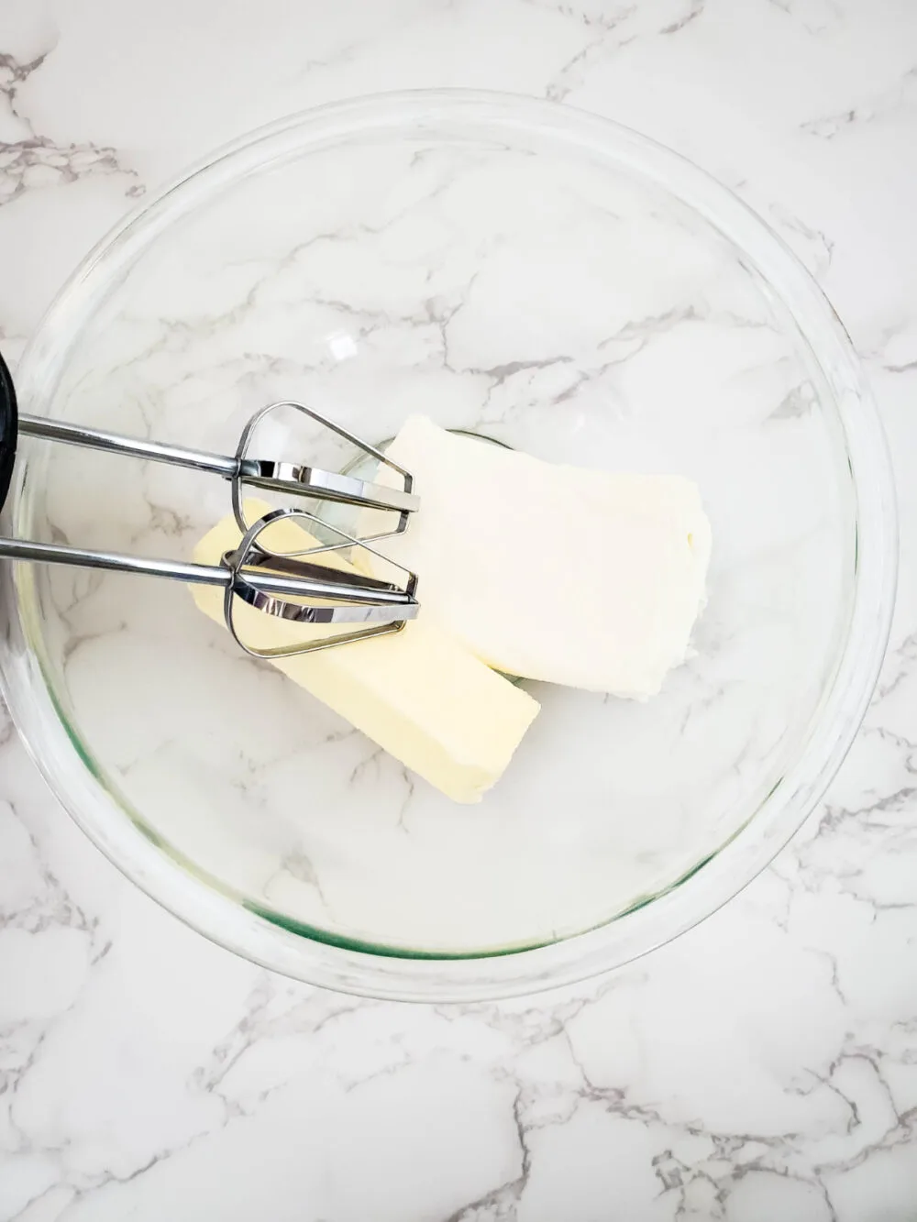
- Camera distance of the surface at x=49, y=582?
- about 34.1 centimetres
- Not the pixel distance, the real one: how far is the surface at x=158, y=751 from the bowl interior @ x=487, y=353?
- about 15.2 centimetres
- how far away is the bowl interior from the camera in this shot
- about 37.7 centimetres
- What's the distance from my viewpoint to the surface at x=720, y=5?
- about 39.4 centimetres
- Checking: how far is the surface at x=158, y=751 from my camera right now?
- about 34.8 centimetres
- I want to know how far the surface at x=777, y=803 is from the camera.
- about 34.5 centimetres
